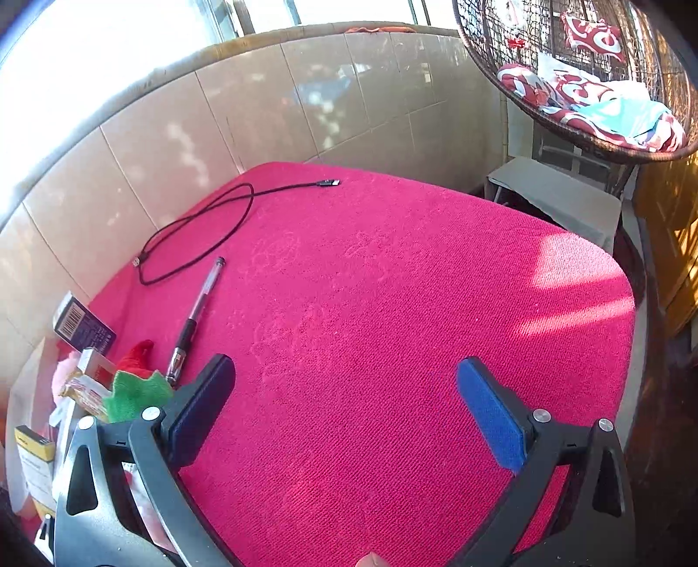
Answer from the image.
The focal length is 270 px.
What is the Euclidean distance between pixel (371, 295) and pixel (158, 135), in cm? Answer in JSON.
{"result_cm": 46.0}
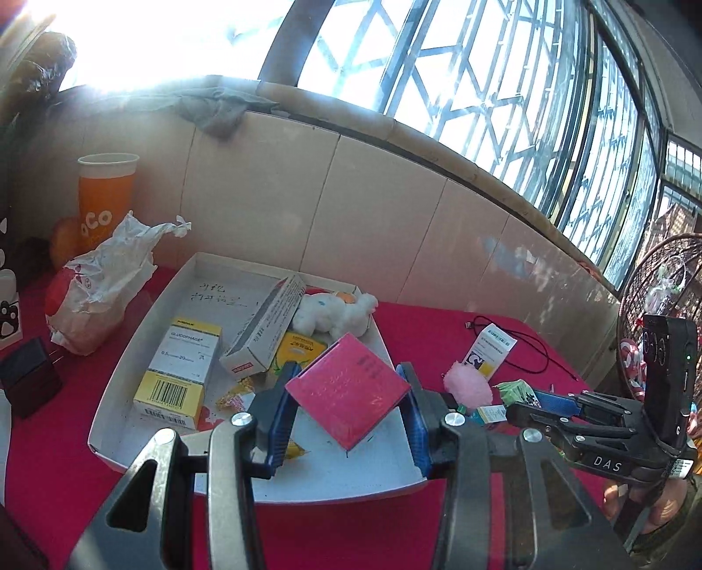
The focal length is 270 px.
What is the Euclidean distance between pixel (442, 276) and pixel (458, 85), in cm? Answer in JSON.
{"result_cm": 53.0}
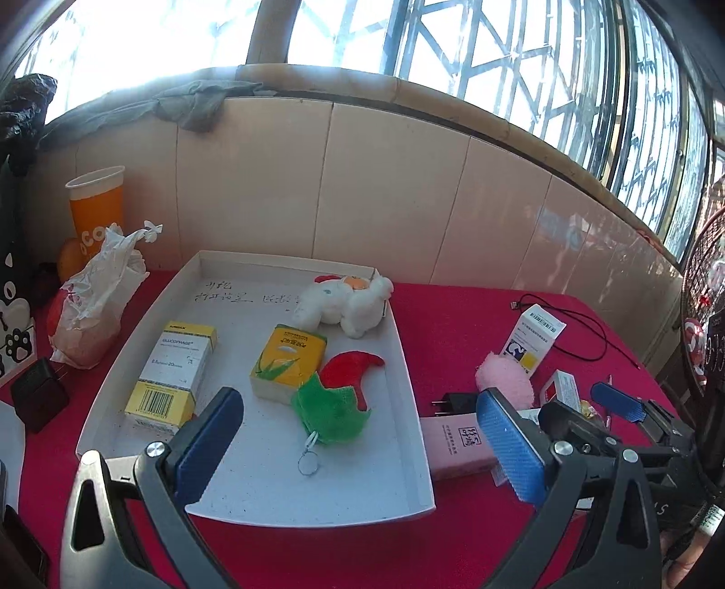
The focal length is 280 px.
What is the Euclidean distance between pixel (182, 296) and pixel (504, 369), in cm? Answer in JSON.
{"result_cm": 37.2}
